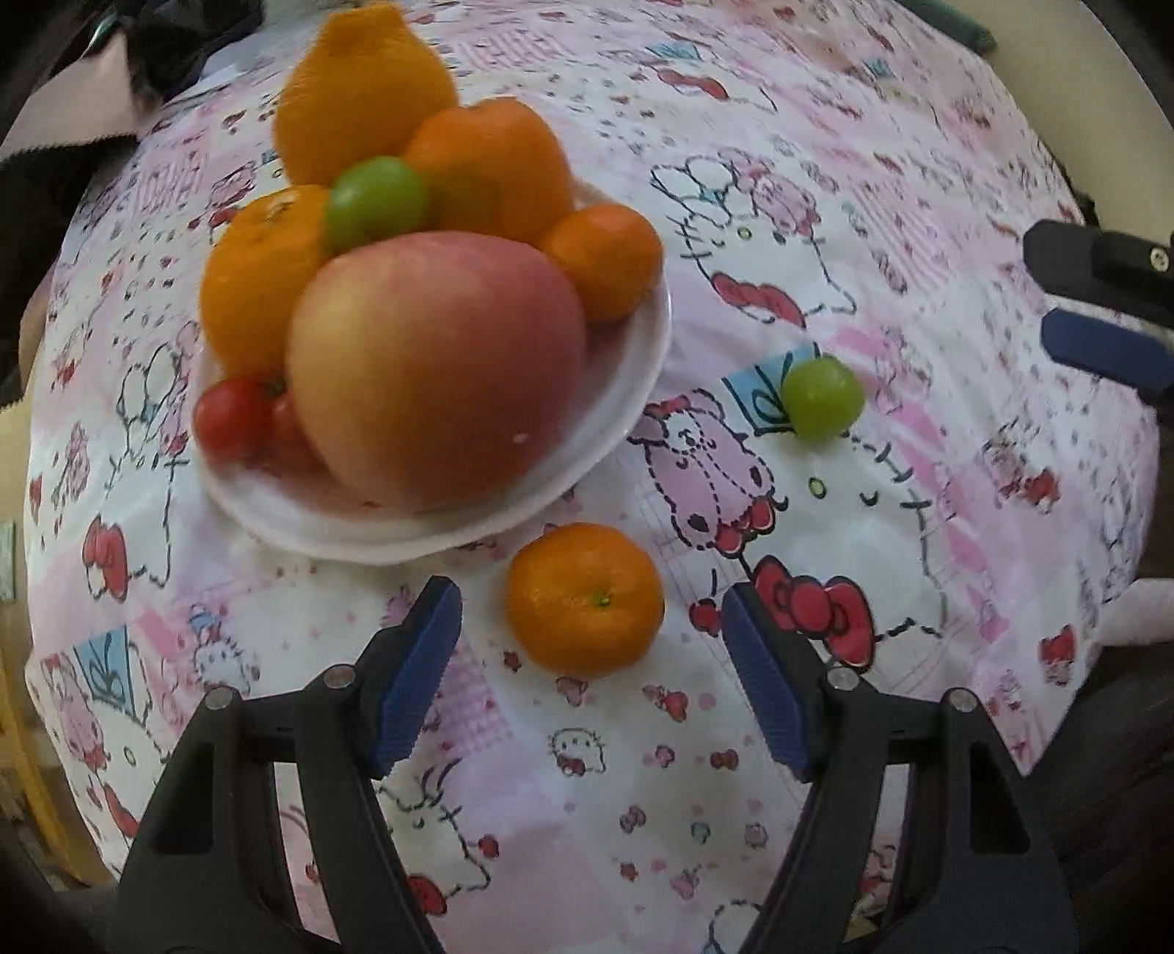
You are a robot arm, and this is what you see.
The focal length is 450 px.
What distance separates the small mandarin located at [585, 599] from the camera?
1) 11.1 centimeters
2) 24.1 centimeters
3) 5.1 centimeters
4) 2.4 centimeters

1

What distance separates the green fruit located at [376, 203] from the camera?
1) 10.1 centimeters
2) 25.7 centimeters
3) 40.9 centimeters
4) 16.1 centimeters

1

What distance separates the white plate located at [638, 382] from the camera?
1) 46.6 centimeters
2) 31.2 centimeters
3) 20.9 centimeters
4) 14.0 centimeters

4

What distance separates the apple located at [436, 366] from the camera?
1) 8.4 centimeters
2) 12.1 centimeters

1

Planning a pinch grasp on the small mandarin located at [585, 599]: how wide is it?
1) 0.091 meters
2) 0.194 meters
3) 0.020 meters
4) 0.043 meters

4

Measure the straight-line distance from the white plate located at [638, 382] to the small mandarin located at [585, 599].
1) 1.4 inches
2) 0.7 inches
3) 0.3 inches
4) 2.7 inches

4

